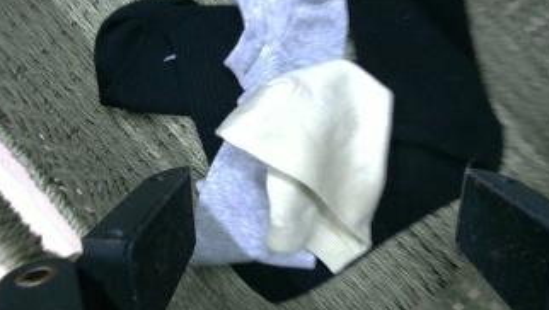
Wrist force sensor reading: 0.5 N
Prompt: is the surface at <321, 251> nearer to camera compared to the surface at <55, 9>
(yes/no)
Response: Yes

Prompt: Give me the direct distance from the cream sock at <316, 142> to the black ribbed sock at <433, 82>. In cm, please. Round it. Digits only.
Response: 9

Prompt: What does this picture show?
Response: A close view of a small pile of black, light grey and cream socks or similar cloth items on a textured grey-brown surface, with dark gripper jaws at the left and right edges.

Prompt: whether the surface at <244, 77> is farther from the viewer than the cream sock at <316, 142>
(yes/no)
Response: Yes

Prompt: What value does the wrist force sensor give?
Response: The wrist force sensor reads 0.5 N.

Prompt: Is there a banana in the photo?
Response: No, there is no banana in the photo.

